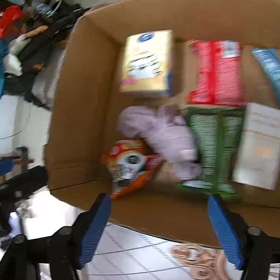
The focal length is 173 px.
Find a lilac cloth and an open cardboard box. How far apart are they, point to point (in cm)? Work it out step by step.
Lilac cloth: at (163, 135), depth ≈ 19.7 cm
Open cardboard box: at (76, 118), depth ≈ 21.6 cm
Difference across the image ≈ 12.0 cm
Depth difference = 21.6 - 19.7 = 1.9 cm
Straight-line distance = √(difference across the image² + depth difference²) = √(12.0² + 1.9²) = 12.1 cm
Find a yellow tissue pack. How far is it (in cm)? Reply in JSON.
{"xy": [146, 62], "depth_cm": 19.8}
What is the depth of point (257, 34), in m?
0.167
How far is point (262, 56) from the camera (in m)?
0.176
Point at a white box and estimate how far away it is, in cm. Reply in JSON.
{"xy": [258, 143], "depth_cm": 18.6}
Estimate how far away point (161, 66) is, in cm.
19.4
